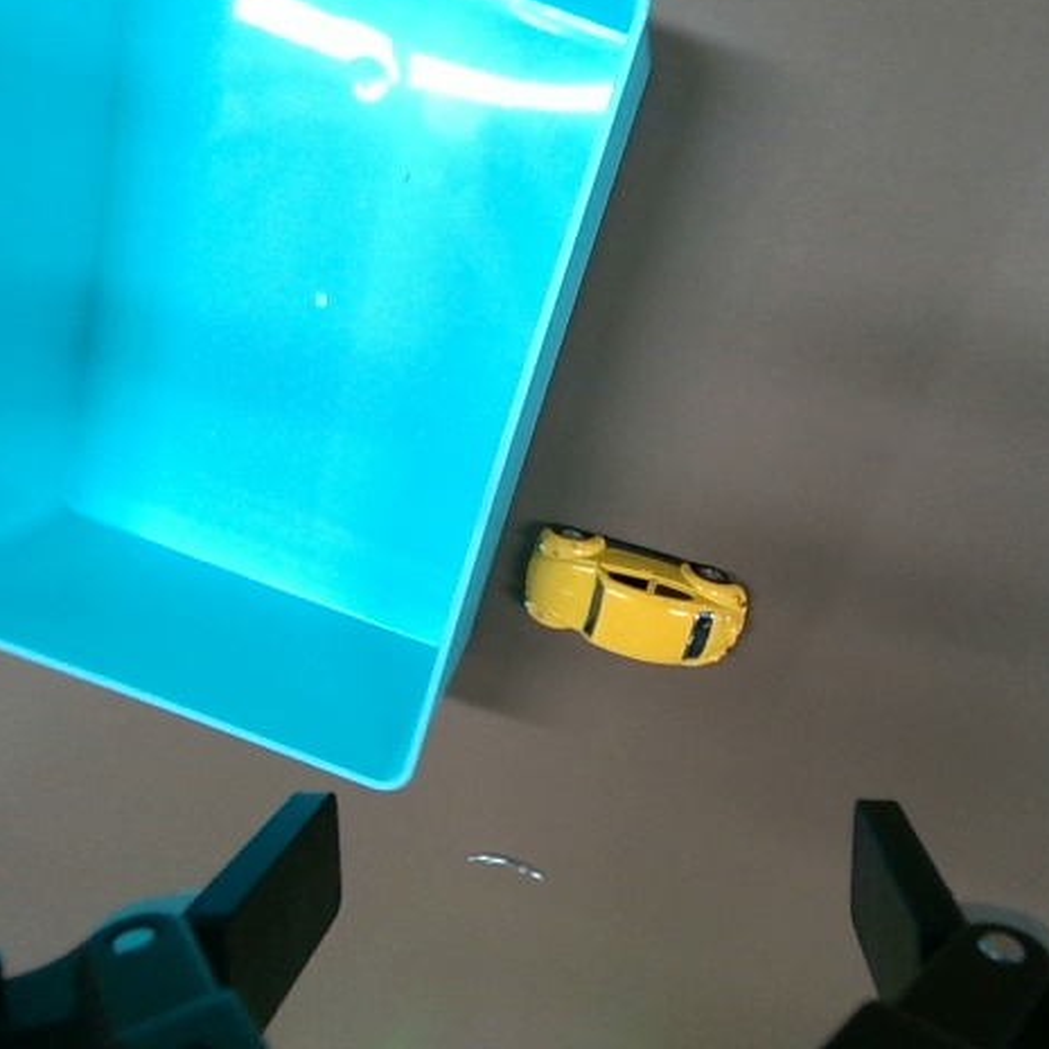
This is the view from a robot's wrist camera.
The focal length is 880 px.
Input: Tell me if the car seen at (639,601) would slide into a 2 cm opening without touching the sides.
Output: Nope
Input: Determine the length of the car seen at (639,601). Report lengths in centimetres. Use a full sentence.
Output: The length of the car seen at (639,601) is about 10.6 cm.
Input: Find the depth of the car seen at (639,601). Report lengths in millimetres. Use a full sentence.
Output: In camera coordinates, the car seen at (639,601) has a depth of 398 mm.
